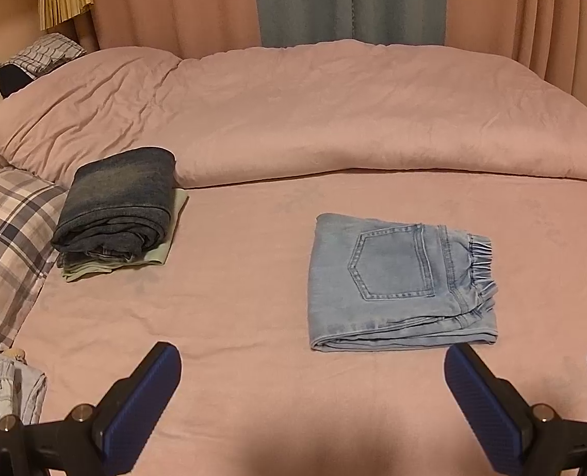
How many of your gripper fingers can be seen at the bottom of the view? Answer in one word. Two
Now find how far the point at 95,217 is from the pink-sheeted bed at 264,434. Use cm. 39.0 cm.
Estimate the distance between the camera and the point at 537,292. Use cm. 33.6 cm.
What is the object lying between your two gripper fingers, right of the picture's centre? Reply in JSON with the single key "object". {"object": "folded light blue jeans"}
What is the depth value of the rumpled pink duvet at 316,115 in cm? 61.5 cm.
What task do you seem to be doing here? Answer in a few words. Folding and stacking clothes
